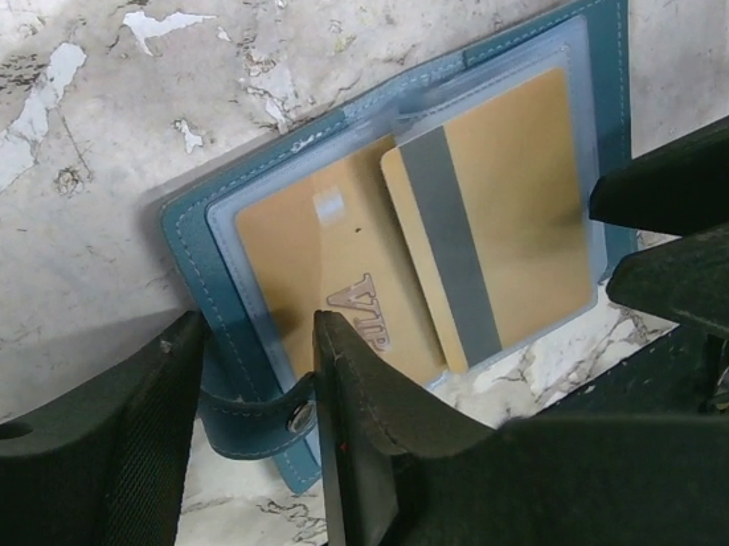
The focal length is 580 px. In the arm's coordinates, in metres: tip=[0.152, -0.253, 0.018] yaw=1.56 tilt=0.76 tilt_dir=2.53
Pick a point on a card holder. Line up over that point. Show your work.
Card holder: pixel (254, 403)
Going straight down, the gripper lands at: (253, 319)
Gap right in the picture ≈ -0.001 m
Gap up in the picture ≈ -0.023 m
Picture right, in the arm's axes = (cos(yaw), sin(yaw)) = (cos(1.56), sin(1.56)) = (0.011, 1.000)
Picture up, in the arm's axes = (-sin(yaw), cos(yaw)) = (-1.000, 0.011)
Move = gap right · picture right + gap up · picture up = -0.001 · (0.011, 1.000) + (-0.023) · (-1.000, 0.011) = (0.023, -0.001) m
Target = tip + move = (0.152, -0.253) + (0.023, -0.001) = (0.175, -0.254) m
Length of the move = √(0.023² + (-0.001)²) = 0.023 m
Lined up to begin with (within 0.02 m)? 0.023 ≥ 0.02, so no
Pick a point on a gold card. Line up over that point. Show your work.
Gold card: pixel (316, 232)
Going straight down, the gripper lands at: (253, 319)
Gap right in the picture ≈ 0.018 m
Gap up in the picture ≈ 0.022 m
Picture right, in the arm's axes = (cos(yaw), sin(yaw)) = (cos(1.56), sin(1.56)) = (0.011, 1.000)
Picture up, in the arm's axes = (-sin(yaw), cos(yaw)) = (-1.000, 0.011)
Move = gap right · picture right + gap up · picture up = 0.018 · (0.011, 1.000) + 0.022 · (-1.000, 0.011) = (-0.022, 0.018) m
Target = tip + move = (0.152, -0.253) + (-0.022, 0.018) = (0.130, -0.235) m
Length of the move = √((-0.022)² + 0.018²) = 0.028 m
Lined up to begin with (within 0.02 m)? 0.028 ≥ 0.02, so no
